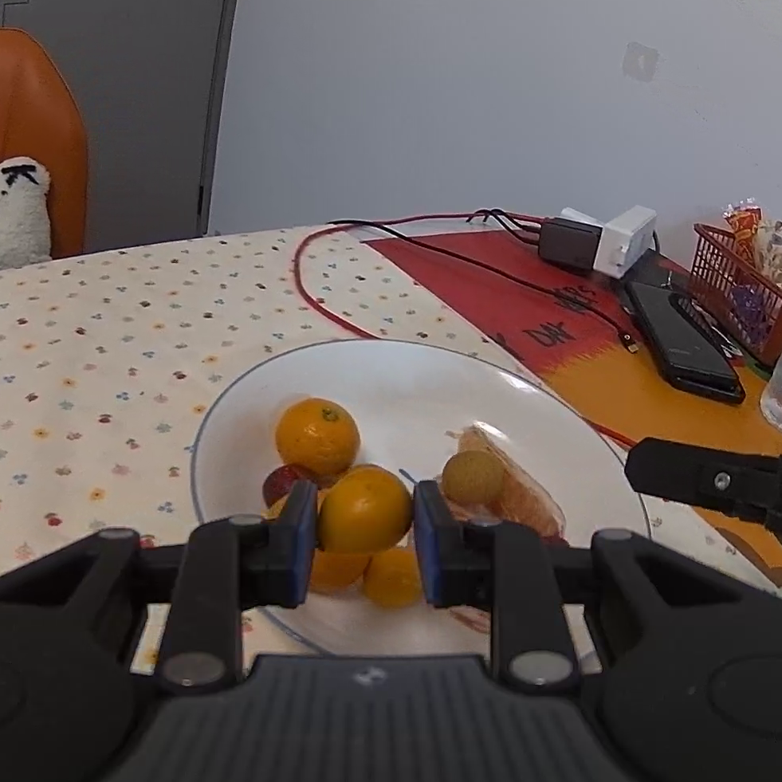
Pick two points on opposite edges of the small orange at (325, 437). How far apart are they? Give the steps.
True span ≈ 3.8 cm
Edge pixels: (278, 422), (358, 449)
Apparent span = √((358 - 278)² + (449 - 422)²) = 84 px
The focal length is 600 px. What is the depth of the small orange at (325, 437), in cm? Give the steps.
Distance from the camera = focal length · true span / apparent span = 600 · 3.8 / 84 = 27.1 cm
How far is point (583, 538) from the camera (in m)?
0.26
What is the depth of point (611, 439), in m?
0.35
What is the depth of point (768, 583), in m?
0.26
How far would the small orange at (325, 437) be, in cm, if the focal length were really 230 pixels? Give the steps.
Distance from the camera = focal length · true span / apparent span = 230 · 3.8 / 84 = 10.4 cm
